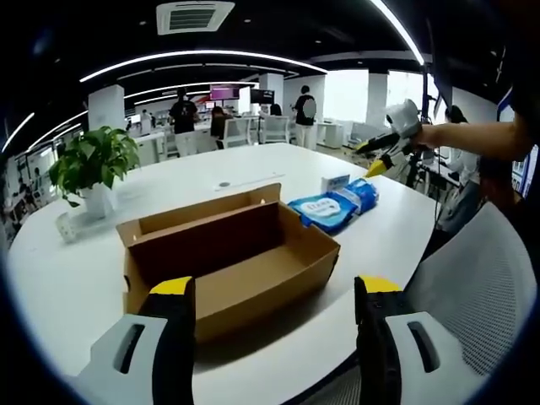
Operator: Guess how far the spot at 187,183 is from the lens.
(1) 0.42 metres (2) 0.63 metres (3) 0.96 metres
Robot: (2)
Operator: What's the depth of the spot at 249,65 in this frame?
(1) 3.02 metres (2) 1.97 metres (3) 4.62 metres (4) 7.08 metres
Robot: (3)
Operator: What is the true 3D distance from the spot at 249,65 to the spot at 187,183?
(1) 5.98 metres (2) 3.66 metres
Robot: (1)
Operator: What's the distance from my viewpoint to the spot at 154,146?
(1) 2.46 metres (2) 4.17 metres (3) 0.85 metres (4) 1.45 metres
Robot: (1)
